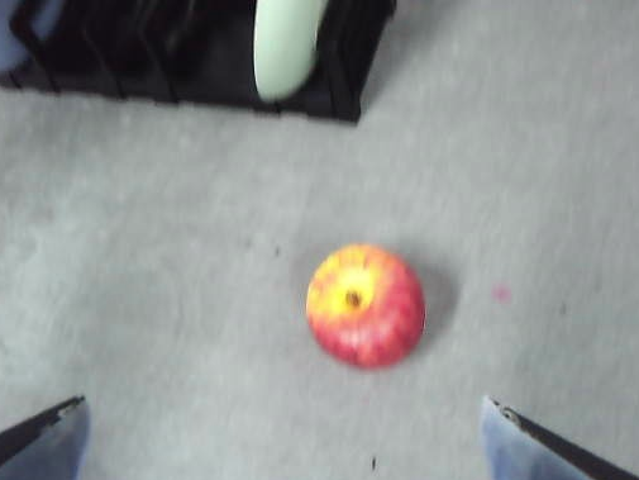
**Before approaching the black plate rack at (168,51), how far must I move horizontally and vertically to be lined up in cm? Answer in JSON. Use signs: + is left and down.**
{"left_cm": 10.8, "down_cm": -9.5}

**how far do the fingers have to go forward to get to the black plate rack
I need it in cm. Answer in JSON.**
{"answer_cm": 41.2}

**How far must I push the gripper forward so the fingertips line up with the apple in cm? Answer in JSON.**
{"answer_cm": 18.6}

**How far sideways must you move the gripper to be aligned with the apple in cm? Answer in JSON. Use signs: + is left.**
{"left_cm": -3.9}

